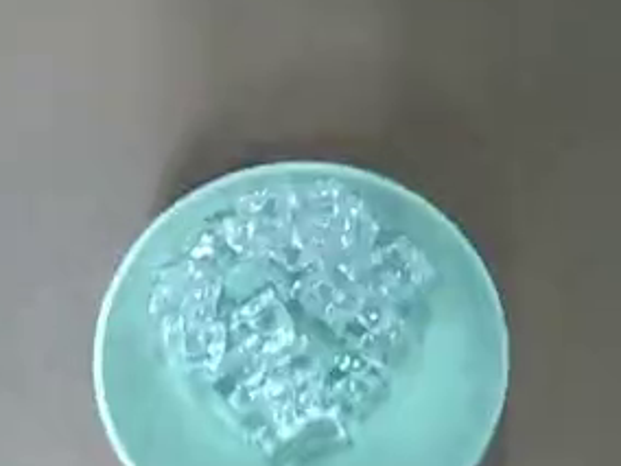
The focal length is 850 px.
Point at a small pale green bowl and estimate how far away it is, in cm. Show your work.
Location: (423, 445)
Edge pixels: (95, 360), (508, 360)
Size in the image = 508 - 95 = 413 px
Physical size ~ 13.5 cm
Distance from the camera = focal length * physical size / size in the image = 850 * 13.5 / 413 = 27.8 cm
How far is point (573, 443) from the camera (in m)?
0.334
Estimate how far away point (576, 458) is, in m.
0.336
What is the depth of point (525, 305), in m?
0.321
